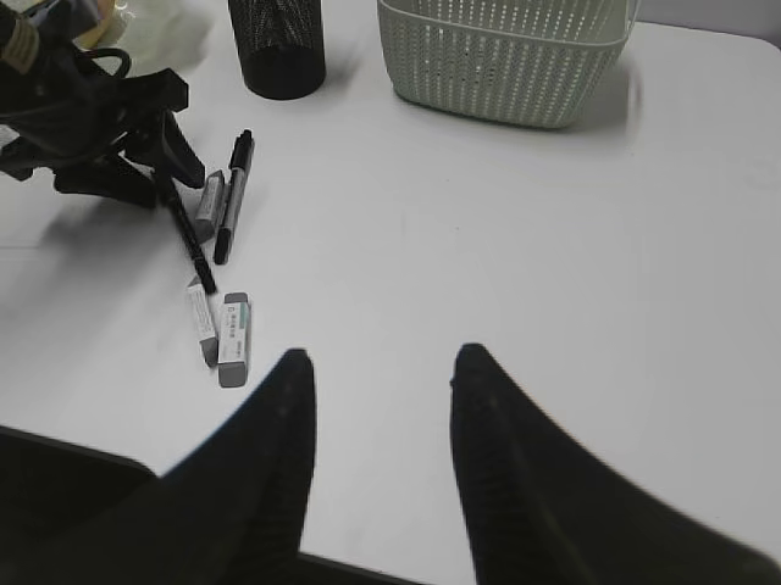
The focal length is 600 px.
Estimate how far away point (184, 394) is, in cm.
34.7
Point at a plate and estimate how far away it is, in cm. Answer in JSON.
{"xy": [165, 26], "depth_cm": 55.5}
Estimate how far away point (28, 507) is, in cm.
30.8
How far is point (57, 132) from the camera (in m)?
0.33
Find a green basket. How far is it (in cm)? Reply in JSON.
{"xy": [507, 55], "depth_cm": 44.3}
